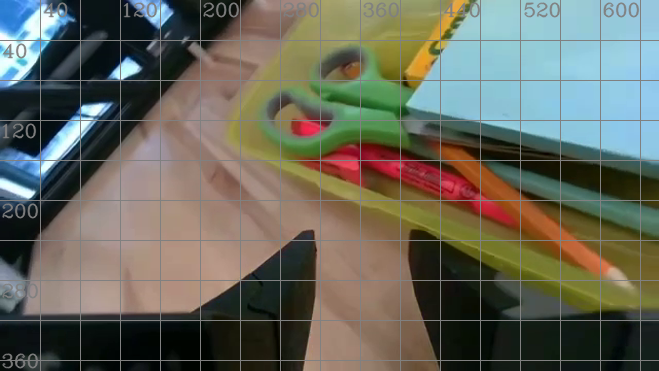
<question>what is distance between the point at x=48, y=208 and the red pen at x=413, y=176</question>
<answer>roughly 49.1 centimetres</answer>
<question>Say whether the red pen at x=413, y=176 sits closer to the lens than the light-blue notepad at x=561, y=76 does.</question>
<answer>no</answer>
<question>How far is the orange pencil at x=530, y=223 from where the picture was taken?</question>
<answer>roughly 9.7 centimetres</answer>
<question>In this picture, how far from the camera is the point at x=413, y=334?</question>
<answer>roughly 11.2 centimetres</answer>
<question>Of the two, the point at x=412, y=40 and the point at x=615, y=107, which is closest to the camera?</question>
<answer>the point at x=615, y=107</answer>
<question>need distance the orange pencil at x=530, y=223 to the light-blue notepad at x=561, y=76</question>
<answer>roughly 4.1 centimetres</answer>
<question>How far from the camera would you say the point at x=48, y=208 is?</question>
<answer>roughly 41.9 centimetres</answer>
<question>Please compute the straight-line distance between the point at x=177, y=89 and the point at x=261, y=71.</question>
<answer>roughly 18.2 centimetres</answer>
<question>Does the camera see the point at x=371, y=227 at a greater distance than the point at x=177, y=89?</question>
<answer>no</answer>
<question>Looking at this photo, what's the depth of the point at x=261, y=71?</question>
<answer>roughly 30.2 centimetres</answer>
